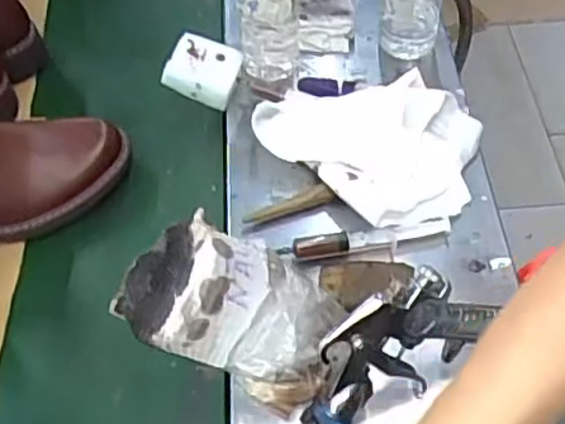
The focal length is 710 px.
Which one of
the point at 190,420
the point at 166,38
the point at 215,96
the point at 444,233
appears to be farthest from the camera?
the point at 166,38

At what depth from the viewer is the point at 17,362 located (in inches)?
21.97

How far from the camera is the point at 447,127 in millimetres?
630

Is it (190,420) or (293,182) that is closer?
(190,420)

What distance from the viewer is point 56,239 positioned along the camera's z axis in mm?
637

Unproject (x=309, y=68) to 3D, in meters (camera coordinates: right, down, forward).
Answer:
(0.028, -0.142, 0.707)

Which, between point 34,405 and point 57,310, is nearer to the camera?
point 34,405

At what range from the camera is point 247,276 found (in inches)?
17.13

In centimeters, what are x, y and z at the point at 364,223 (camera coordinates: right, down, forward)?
(6.7, 0.9, 57.1)

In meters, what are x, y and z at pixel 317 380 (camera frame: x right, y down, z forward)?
(0.024, 0.115, 0.482)

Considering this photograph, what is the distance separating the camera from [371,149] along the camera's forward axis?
0.606m

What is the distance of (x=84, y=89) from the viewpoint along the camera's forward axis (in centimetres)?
76.2

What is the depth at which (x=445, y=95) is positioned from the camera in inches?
24.49

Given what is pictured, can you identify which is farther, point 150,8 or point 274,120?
point 150,8

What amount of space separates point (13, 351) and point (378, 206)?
310 mm

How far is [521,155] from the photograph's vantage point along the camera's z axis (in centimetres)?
163.5

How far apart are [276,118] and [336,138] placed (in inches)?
2.21

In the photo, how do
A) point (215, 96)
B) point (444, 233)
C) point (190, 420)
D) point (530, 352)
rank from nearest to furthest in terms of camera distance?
1. point (530, 352)
2. point (190, 420)
3. point (444, 233)
4. point (215, 96)

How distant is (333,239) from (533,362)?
0.266m

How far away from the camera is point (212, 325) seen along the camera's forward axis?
0.418m

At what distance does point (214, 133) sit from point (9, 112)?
8.54 inches

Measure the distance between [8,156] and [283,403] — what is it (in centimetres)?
31.6

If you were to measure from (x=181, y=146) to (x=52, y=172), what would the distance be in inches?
4.67
